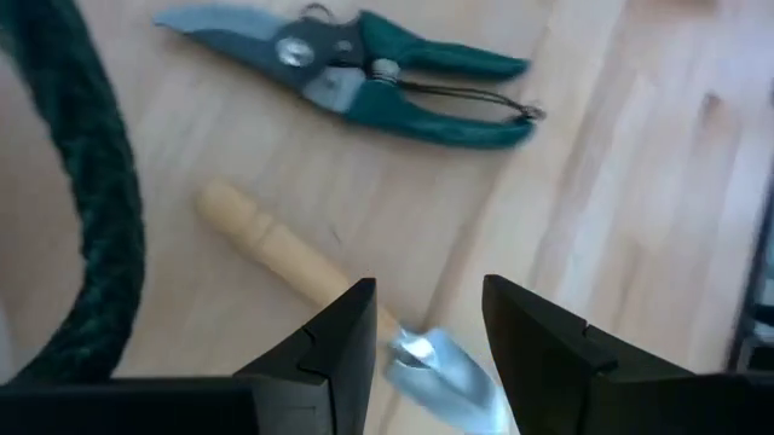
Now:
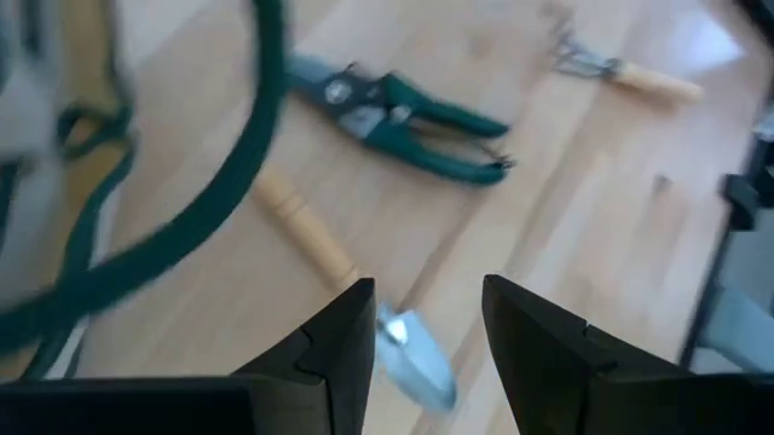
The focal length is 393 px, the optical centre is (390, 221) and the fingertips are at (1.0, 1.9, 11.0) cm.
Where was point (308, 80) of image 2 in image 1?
[249, 36]
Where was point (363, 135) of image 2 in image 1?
[340, 107]
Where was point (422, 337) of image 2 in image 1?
[454, 356]
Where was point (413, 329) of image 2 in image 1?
[441, 347]
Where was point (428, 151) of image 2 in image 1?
[430, 114]
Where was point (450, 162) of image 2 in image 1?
[459, 124]
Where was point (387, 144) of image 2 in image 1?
[374, 114]
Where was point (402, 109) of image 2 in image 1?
[385, 62]
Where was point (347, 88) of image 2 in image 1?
[307, 43]
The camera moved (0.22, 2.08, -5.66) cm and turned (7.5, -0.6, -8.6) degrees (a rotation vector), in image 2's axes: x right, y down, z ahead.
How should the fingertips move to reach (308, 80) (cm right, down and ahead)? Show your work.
In image 1: (249, 36)
Lens distortion: small
With the camera's turn undone = (249, 36) rotated by (-7.5, 0.6, 8.6) degrees = (285, 79)
Shift in x = 285 - 308 = -23 px
Pixels from centre = 285 - 390 = -105 px
Depth = (focal length * move right - pixels from centre * move ahead) / shift = (393 * 0.22 - (-105) * (-5.66)) / (-23) = (86.46 - 594.3) / (-23) = -507.84 / (-23) = 22.1 cm
Right of the camera = (x - centre x) * depth / focal length = (308 - 390) * 22.1 / 393 = -4.6 cm
Down from the camera = (y - centre y) * depth / focal length = (80 - 221) * 22.1 / 393 = -7.9 cm
From the fingertips = (right, down, depth) - fingertips = (-4.6, -7.9, 22.1) - (1.0, 1.9, 11.0) = (-5.6, -9.8, 11.1) cm
Between the fingers? no
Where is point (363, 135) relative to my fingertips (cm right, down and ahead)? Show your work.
In image 1: (340, 107)
Lens distortion: small
With the camera's turn undone = (340, 107) rotated by (-7.5, 0.6, 8.6) degrees = (359, 155)
Shift in y = 155 - 135 = 20 px
Pixels from centre = 155 - 221 = -66 px
Depth = (focal length * move down - pixels from centre * move ahead) / shift = (393 * 2.08 - (-66) * (-5.66)) / 20 = (817.44 - 373.56) / 20 = 443.88 / 20 = 22.2 cm
Right of the camera = (x - centre x) * depth / focal length = (363 - 390) * 22.2 / 393 = -1.5 cm
Down from the camera = (y - centre y) * depth / focal length = (135 - 221) * 22.2 / 393 = -4.9 cm
From the fingertips = (right, down, depth) - fingertips = (-1.5, -4.9, 22.2) - (1.0, 1.9, 11.0) = (-2.5, -6.8, 11.2) cm
Between the fingers? no
